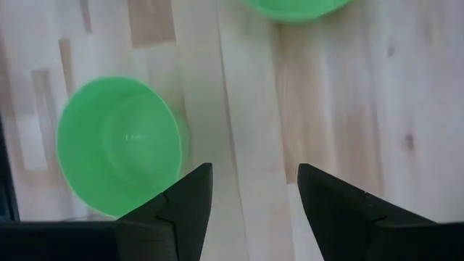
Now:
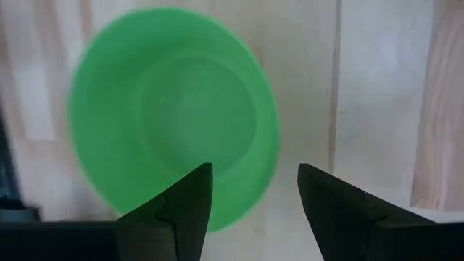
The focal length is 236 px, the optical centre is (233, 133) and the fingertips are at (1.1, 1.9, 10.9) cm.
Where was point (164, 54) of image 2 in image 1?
[120, 101]
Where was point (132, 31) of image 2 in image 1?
[96, 90]
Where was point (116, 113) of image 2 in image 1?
[91, 143]
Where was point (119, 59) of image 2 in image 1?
[90, 107]
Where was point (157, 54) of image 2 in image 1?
[115, 102]
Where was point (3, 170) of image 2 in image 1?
[4, 197]
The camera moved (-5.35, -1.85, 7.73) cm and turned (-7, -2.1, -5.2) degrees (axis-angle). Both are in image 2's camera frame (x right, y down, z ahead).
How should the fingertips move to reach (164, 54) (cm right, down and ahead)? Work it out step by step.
In image 1: (120, 101)
Lens distortion: small
With the camera's turn undone = (120, 101) rotated by (7, 2.1, 5.2) degrees = (132, 62)
Parallax in x = 132 - 164 = -32 px
Pixels from centre = 132 - 233 = -101 px
Depth = (focal length * move right - pixels from centre * move ahead) / parallax = (236 * (-5.35) - (-101) * 7.73) / (-32) = (-1262.6 - (-780.73)) / (-32) = -481.87 / (-32) = 15.1 cm
Right of the camera = (x - centre x) * depth / focal length = (164 - 233) * 15.1 / 236 = -4.4 cm
Down from the camera = (y - centre y) * depth / focal length = (54 - 133) * 15.1 / 236 = -5.1 cm
From the fingertips = (right, down, depth) - fingertips = (-4.4, -5.1, 15.1) - (1.1, 1.9, 10.9) = (-5.5, -7.0, 4.2) cm
Between the fingers? no
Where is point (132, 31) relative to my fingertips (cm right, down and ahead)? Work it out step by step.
In image 1: (96, 90)
Lens distortion: small
With the camera's turn undone = (96, 90) rotated by (7, 2.1, 5.2) degrees = (109, 48)
Parallax in x = 109 - 132 = -23 px
Pixels from centre = 109 - 233 = -124 px
Depth = (focal length * move right - pixels from centre * move ahead) / parallax = (236 * (-5.35) - (-124) * 7.73) / (-23) = (-1262.6 - (-958.52)) / (-23) = -304.08 / (-23) = 13.2 cm
Right of the camera = (x - centre x) * depth / focal length = (132 - 233) * 13.2 / 236 = -5.6 cm
Down from the camera = (y - centre y) * depth / focal length = (31 - 133) * 13.2 / 236 = -5.7 cm
From the fingertips = (right, down, depth) - fingertips = (-5.6, -5.7, 13.2) - (1.1, 1.9, 10.9) = (-6.7, -7.6, 2.3) cm
Between the fingers? no
